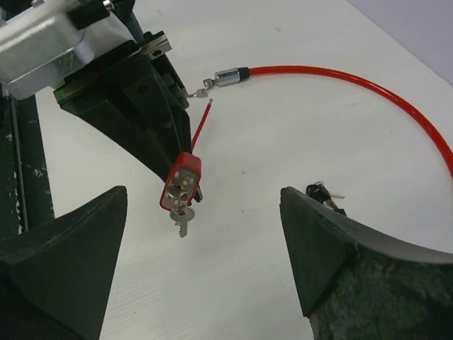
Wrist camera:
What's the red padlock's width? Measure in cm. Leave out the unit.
1.9
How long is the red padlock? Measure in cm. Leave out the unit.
3.7
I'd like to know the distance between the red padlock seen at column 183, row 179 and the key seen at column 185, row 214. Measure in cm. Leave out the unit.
2.3
